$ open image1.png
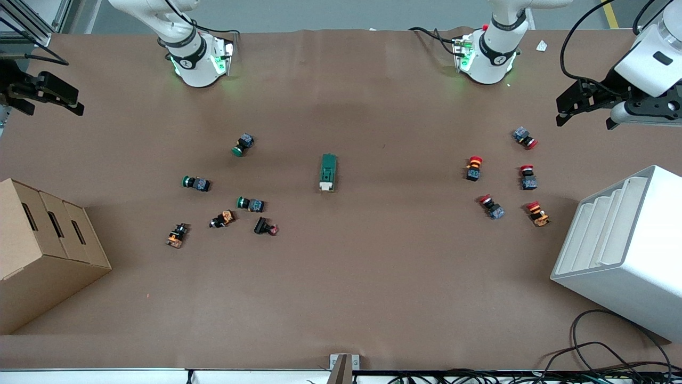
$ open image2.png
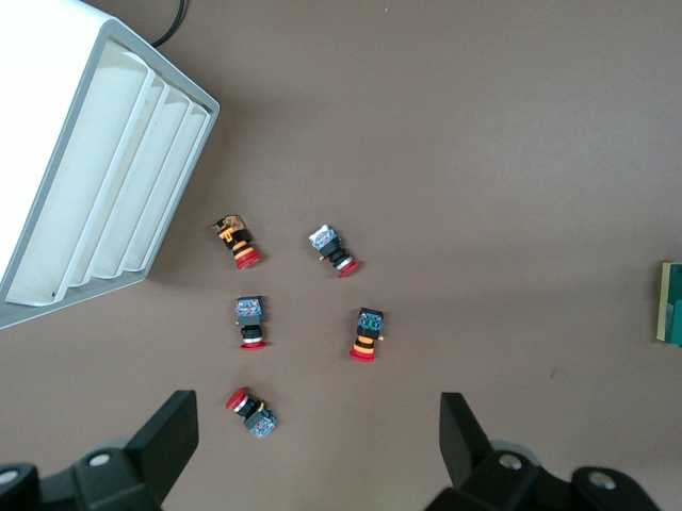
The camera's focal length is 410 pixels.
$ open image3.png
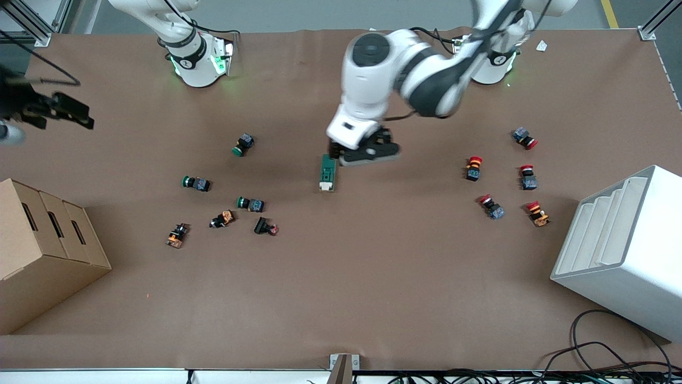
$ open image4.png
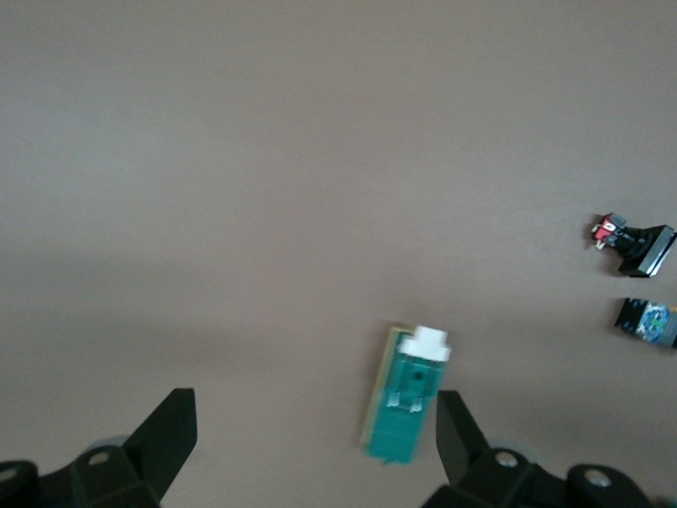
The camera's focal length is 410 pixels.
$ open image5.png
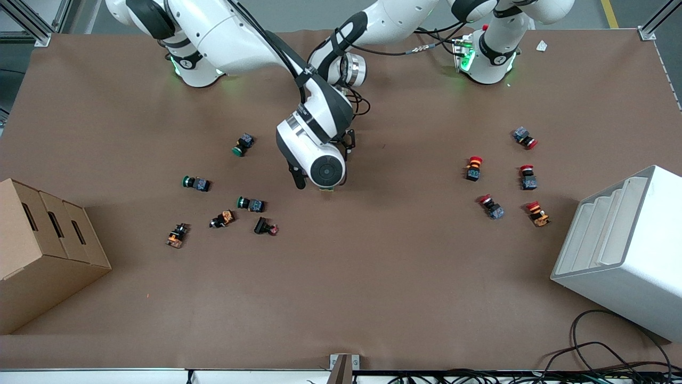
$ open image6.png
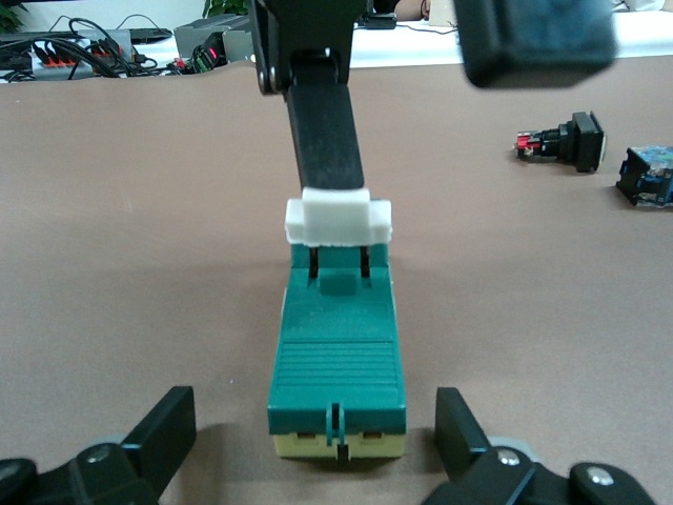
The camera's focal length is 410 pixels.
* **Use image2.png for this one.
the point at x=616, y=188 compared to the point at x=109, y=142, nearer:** the point at x=109, y=142
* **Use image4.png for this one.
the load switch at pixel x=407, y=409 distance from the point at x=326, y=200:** 0.204 m
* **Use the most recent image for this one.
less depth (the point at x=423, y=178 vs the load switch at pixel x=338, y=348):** the load switch at pixel x=338, y=348
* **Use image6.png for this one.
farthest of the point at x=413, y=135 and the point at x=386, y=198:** the point at x=413, y=135
